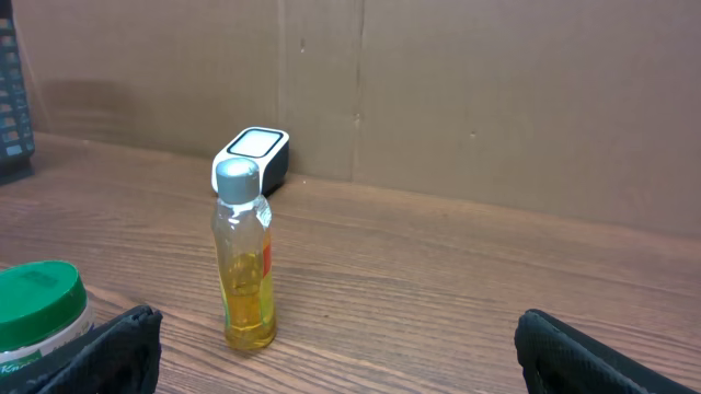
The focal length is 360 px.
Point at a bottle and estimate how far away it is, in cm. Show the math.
Location: (243, 257)
Opposite edges: (216, 255), (270, 252)
Span in the image = sqrt((270 - 216)**2 + (255 - 252)**2) = 54 px
Physical span ~ 4.1 cm
Distance = focal length * physical span / span in the image = 360 * 4.1 / 54 = 27.3 cm
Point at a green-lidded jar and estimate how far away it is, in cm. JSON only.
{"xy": [39, 312], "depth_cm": 22.6}
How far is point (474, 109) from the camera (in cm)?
55.6
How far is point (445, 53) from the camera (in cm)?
53.7
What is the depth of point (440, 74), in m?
0.550
